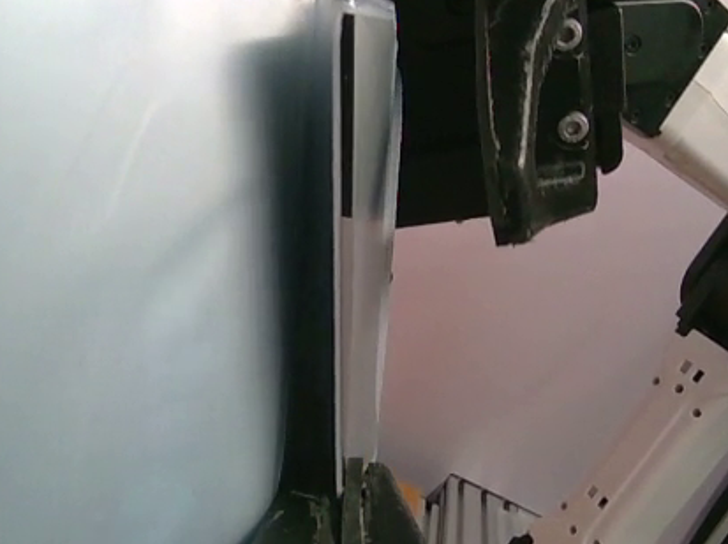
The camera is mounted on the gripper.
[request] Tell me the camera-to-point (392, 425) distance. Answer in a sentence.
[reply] It's about 33 inches away.
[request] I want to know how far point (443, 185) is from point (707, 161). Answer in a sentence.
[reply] I'd say 8 inches.
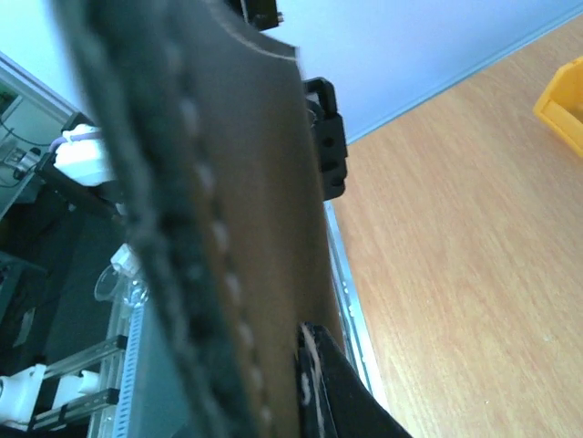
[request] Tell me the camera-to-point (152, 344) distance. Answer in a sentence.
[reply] It's about 30 inches away.
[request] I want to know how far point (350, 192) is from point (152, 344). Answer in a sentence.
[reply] I'd say 20 inches.
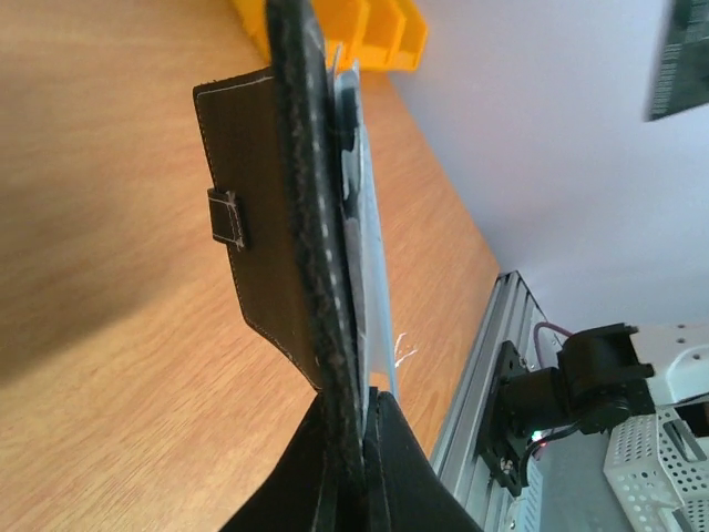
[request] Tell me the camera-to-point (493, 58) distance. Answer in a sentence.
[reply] It's about 26 inches away.
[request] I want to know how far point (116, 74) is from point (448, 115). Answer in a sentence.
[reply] I'd say 21 inches.
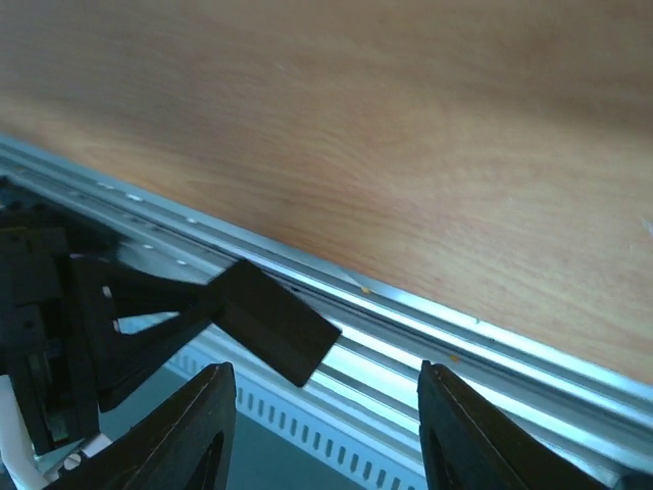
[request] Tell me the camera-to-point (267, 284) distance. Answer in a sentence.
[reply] It's about 11 inches away.
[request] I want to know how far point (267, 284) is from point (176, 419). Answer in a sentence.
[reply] I'd say 8 inches.
